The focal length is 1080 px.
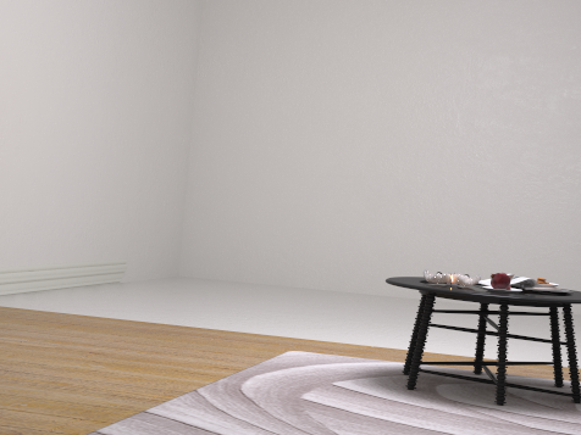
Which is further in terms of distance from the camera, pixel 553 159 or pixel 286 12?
pixel 286 12

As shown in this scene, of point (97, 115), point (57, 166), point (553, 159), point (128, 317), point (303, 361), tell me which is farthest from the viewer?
point (553, 159)

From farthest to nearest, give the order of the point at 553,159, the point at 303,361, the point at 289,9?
the point at 289,9 → the point at 553,159 → the point at 303,361

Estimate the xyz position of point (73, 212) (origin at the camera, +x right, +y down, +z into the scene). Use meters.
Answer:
(-1.58, -0.04, 7.99)

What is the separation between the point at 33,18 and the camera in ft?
23.5

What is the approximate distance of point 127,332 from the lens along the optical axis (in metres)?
5.74

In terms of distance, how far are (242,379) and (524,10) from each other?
19.4ft

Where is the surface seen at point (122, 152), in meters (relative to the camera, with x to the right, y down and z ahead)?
(-1.34, -0.52, 8.70)

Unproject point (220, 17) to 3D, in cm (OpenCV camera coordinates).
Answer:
(-66, -187, 1006)

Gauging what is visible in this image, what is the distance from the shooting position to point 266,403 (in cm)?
394

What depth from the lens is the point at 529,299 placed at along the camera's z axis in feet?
13.7

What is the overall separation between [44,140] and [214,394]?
388 cm

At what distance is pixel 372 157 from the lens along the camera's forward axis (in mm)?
9652

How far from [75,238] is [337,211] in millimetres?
2617

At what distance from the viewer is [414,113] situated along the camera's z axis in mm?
9556

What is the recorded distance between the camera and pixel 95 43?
318 inches

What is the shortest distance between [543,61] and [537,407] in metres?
5.56

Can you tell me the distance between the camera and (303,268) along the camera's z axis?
9817 millimetres

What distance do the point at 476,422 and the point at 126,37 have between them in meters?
5.53

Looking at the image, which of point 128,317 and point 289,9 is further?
point 289,9

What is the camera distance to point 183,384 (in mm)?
4284

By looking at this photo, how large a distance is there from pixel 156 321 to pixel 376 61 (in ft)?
13.4
